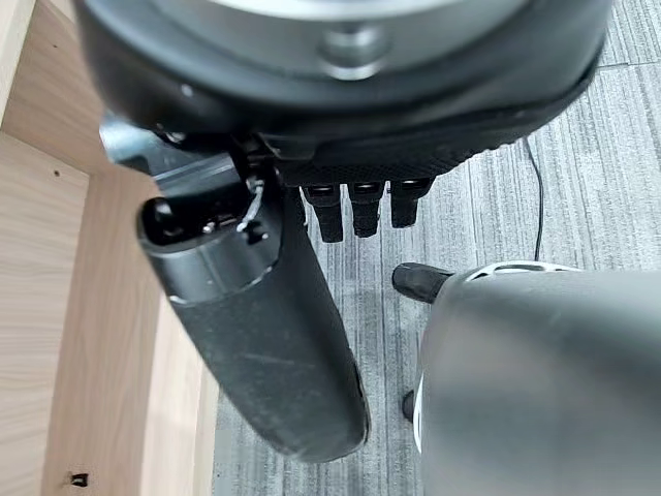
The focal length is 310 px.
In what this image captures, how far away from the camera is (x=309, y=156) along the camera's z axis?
6.3 centimetres

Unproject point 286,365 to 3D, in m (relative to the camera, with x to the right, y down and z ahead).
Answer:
(-0.010, 0.025, 0.072)

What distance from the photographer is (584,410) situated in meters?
0.10

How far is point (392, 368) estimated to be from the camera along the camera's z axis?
0.59 meters

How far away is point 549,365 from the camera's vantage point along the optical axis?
12.3 centimetres

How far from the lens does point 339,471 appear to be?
56.8cm

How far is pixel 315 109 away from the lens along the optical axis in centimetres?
5.0

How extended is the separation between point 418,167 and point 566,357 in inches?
3.96

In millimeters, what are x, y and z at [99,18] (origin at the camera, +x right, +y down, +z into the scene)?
(-32, -34, 44)

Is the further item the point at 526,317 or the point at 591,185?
the point at 591,185

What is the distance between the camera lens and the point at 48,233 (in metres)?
0.60

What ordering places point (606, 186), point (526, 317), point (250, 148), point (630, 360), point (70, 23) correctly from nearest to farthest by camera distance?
point (250, 148) → point (630, 360) → point (526, 317) → point (70, 23) → point (606, 186)

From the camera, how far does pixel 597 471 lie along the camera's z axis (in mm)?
97

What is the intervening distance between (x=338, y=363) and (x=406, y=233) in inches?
22.83

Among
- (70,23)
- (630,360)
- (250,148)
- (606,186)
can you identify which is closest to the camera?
(250,148)

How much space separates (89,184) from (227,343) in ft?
2.67

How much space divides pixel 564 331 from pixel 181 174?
0.474ft

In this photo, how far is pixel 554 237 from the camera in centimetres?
57.3

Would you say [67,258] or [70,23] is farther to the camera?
[67,258]

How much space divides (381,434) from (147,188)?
666mm

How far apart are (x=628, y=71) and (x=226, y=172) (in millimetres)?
878

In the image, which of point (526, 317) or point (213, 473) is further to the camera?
point (213, 473)

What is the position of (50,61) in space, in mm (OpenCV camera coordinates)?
(-357, -251, 397)
